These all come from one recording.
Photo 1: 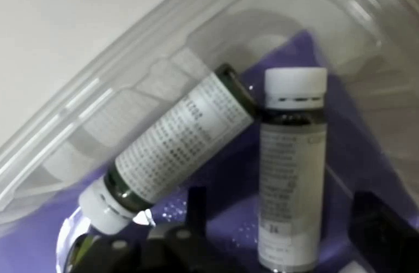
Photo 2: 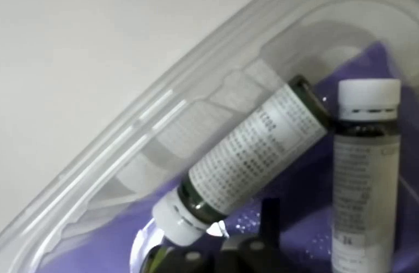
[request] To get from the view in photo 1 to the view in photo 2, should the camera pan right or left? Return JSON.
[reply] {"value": "left"}
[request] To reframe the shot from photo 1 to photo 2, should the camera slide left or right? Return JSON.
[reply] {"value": "left"}
